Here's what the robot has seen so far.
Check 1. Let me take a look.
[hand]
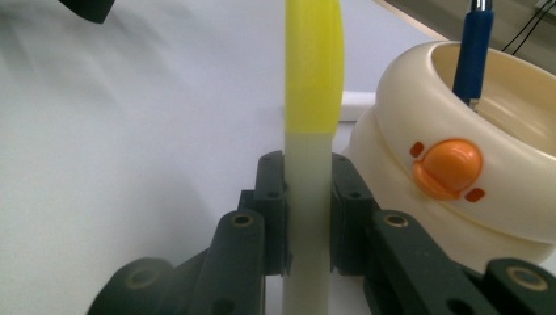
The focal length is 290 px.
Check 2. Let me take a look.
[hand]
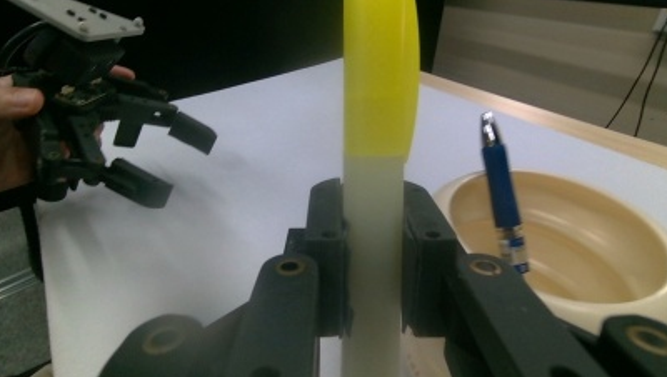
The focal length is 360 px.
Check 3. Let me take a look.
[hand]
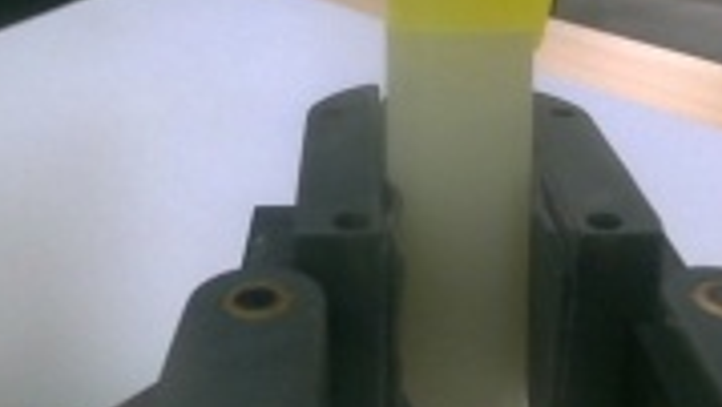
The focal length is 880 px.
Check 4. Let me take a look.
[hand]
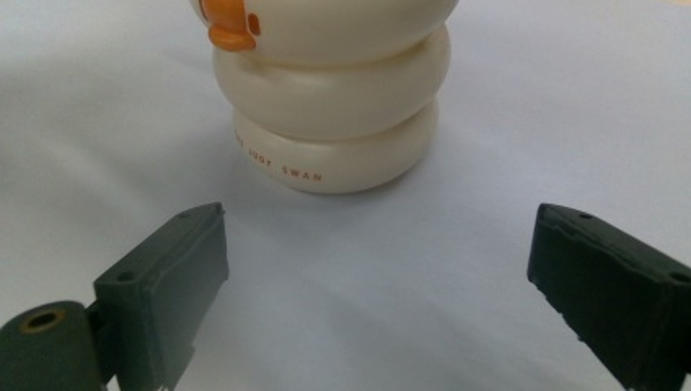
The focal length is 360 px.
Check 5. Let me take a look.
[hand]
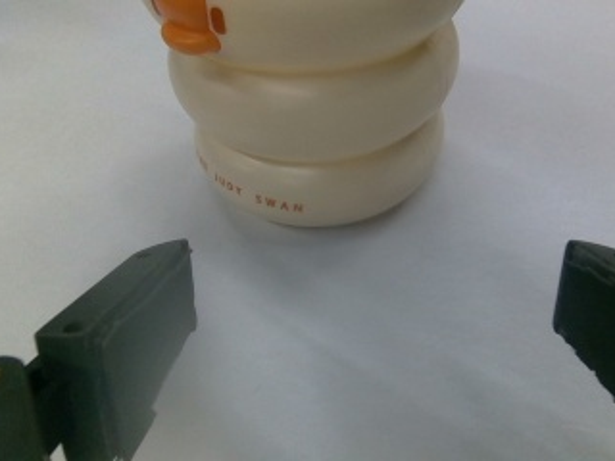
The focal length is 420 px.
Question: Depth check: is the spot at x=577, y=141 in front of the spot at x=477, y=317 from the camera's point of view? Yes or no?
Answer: No.

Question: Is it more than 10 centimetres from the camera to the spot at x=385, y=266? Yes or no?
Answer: Yes.

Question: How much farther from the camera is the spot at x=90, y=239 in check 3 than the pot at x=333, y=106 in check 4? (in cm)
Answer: 24.7 centimetres.

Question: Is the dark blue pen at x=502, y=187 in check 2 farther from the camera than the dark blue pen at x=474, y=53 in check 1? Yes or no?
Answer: Yes.

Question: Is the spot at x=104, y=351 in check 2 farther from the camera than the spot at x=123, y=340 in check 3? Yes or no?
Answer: No.

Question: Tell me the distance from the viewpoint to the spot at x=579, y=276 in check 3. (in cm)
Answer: 7.4 centimetres.

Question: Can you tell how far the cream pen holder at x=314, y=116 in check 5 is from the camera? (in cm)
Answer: 11.8 centimetres.

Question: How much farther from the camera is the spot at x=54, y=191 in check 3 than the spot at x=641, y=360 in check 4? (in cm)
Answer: 34.0 centimetres.

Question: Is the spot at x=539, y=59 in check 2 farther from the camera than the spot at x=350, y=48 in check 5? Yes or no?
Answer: Yes.

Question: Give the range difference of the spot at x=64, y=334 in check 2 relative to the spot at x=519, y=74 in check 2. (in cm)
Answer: -129.8 centimetres.

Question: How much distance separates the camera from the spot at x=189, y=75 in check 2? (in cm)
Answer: 80.2 centimetres.

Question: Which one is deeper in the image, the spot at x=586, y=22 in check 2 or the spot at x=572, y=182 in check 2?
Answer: The spot at x=586, y=22 in check 2.

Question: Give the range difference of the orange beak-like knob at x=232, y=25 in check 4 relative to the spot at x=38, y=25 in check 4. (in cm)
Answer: -20.2 centimetres.

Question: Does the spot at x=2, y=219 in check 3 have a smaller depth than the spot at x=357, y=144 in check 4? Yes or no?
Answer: No.

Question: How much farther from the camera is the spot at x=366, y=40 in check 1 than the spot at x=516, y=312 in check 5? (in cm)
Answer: 22.2 centimetres.

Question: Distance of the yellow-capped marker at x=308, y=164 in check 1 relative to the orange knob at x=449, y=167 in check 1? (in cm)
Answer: 4.9 centimetres.

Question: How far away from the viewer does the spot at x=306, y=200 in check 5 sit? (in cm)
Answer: 14.2 centimetres.

